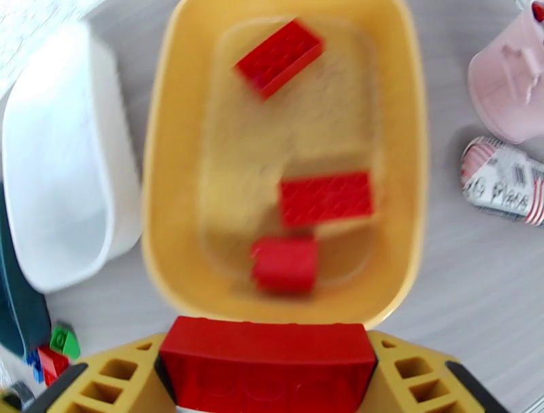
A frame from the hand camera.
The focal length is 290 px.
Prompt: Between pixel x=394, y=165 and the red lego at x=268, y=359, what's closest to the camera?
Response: The red lego at x=268, y=359

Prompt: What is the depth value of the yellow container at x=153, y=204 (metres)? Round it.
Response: About 0.16 m

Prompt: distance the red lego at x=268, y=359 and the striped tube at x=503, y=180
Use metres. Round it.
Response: About 0.20 m

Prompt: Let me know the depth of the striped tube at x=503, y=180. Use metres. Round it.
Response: About 0.15 m

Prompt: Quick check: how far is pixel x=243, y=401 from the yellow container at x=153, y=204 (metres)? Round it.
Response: About 0.13 m

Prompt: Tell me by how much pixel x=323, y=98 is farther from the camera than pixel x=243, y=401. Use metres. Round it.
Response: About 0.14 m

